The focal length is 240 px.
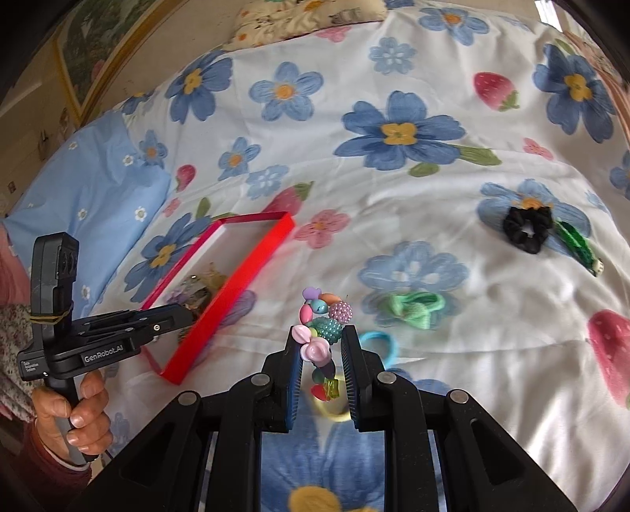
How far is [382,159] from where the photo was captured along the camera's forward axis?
419mm

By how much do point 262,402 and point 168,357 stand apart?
0.936 ft

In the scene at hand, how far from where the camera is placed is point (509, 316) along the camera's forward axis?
160mm

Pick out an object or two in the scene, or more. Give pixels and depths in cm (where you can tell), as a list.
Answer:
- beaded bracelet (321, 323)
- floral sheet (433, 374): 15.7 cm

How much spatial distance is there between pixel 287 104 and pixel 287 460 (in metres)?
0.65

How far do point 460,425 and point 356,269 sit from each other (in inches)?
8.65

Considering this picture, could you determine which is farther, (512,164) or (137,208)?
(137,208)

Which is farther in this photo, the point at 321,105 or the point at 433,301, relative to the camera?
the point at 321,105

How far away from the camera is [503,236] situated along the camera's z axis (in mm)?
209

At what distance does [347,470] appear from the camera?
0.401ft

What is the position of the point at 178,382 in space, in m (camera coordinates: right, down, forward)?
(-0.164, 0.130, 0.225)

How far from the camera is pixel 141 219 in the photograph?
62.8 cm

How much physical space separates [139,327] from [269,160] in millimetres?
516

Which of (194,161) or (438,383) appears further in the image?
(194,161)

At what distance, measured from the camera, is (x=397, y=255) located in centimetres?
25.5

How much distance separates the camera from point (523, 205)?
0.23 m

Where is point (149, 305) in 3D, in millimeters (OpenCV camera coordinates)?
(-316, 65, 367)

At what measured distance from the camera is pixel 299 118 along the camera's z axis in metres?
0.51
